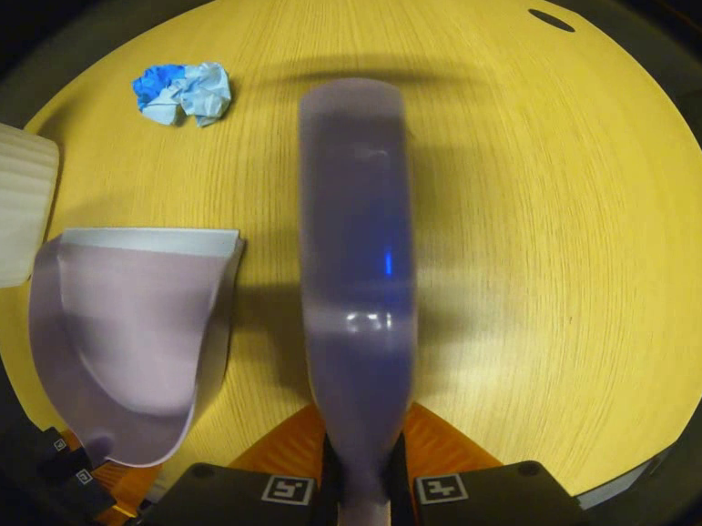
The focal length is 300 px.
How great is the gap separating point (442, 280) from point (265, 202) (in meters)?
0.098

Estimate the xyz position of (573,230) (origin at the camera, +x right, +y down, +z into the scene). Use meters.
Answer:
(0.118, -0.023, 0.122)

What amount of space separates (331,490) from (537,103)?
0.234m

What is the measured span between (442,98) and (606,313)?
0.166 m

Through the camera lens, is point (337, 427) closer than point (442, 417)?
Yes

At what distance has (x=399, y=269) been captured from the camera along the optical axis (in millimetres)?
97

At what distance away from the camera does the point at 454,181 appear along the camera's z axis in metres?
0.131

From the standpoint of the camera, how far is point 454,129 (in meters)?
0.131

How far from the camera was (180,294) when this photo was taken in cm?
14.3

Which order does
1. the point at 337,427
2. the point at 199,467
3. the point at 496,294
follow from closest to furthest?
1. the point at 199,467
2. the point at 337,427
3. the point at 496,294

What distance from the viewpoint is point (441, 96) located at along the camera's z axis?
0.132 meters

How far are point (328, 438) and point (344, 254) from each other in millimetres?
82

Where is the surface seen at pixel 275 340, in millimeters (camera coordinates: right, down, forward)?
(-39, 45, 141)

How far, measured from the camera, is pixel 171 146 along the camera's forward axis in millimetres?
150

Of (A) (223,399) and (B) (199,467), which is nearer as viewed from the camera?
(B) (199,467)

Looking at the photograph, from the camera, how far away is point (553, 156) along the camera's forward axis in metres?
0.124

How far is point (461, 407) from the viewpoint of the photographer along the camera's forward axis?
0.128m

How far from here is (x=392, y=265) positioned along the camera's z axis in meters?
0.096

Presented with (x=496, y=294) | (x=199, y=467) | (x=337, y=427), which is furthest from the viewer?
(x=496, y=294)

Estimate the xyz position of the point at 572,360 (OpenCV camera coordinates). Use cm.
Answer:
(12.5, 5.9, 12.0)

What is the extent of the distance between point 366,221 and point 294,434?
0.098 meters

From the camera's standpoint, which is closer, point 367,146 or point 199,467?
point 199,467

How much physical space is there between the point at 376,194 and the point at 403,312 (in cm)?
4.7
